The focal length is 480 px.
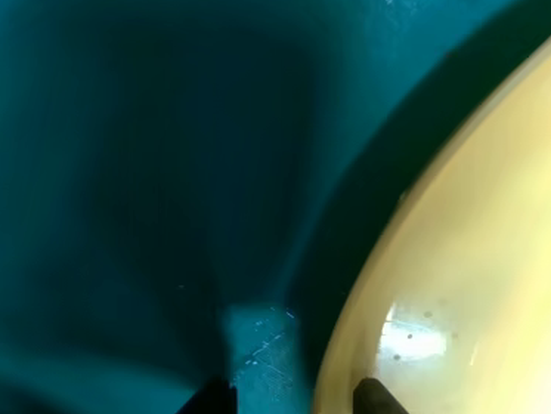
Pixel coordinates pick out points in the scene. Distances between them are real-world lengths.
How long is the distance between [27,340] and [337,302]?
0.061 metres

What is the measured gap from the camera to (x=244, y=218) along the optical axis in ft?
0.282

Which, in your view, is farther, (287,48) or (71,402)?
(71,402)

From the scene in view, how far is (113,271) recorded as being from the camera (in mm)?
89

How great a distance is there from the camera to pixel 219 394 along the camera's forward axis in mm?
83

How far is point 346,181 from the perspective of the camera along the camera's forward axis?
83 mm

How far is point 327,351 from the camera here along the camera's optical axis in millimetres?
91

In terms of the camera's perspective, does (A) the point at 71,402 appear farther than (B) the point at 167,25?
Yes

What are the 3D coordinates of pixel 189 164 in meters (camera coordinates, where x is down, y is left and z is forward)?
(-0.007, 0.015, 0.083)

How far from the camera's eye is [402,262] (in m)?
0.086

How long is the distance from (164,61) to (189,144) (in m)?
0.014

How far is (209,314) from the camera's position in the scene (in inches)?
3.61

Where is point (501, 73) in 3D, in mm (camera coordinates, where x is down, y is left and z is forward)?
(-22, -37, 78)

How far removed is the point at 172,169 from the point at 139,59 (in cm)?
1.8

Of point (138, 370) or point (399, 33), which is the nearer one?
point (399, 33)

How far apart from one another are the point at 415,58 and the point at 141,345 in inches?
2.85

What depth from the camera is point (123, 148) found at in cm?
8.2

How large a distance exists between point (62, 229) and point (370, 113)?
0.057 metres

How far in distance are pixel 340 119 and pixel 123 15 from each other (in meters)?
0.037

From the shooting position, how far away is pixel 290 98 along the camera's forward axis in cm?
7.9

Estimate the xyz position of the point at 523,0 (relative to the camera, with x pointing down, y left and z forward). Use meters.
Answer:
(-0.032, -0.039, 0.074)
